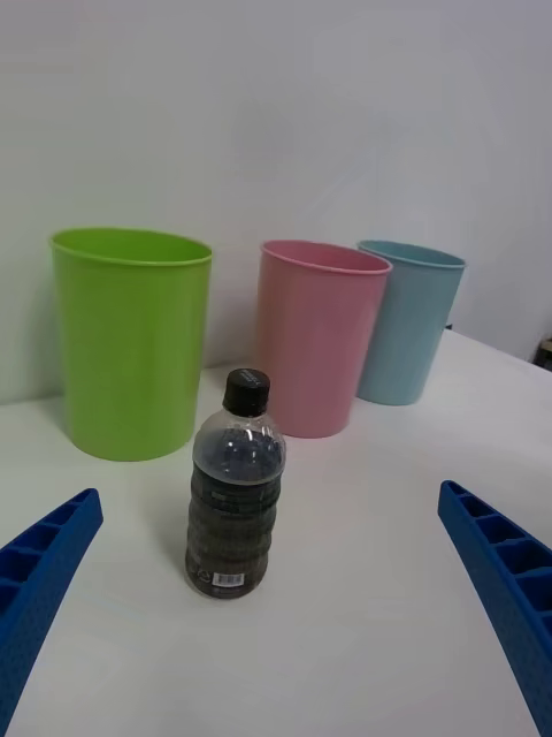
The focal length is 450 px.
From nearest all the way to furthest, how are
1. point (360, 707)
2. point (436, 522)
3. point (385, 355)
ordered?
1. point (360, 707)
2. point (436, 522)
3. point (385, 355)

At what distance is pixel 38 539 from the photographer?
0.414ft

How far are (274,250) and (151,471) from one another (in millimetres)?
318

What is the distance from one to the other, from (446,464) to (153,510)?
14.10 inches

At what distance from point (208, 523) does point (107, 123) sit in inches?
17.26

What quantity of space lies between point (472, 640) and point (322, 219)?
0.600 metres

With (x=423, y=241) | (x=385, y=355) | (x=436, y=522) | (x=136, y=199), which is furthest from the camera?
(x=423, y=241)

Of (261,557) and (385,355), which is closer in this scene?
(261,557)

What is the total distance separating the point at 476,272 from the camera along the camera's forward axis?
107.7 centimetres

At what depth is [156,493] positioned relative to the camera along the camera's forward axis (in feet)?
1.498

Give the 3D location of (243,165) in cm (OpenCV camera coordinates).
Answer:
(-4.2, -27.8, 61.0)

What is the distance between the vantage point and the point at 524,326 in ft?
4.493

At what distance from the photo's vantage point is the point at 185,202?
58.5cm

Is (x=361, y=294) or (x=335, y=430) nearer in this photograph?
(x=361, y=294)

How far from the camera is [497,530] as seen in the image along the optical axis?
126 millimetres

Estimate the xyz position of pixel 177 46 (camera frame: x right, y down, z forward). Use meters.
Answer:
(-0.108, -0.363, 0.502)

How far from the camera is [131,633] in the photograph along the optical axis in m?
0.319

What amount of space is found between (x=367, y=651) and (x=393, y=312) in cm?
43.1

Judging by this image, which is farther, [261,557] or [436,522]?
[436,522]

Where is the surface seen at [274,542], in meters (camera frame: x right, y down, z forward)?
(0.000, 0.158, 0.413)

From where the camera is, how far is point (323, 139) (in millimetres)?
668

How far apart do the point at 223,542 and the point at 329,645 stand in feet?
0.353

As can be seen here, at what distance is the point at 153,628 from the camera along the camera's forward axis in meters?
0.324
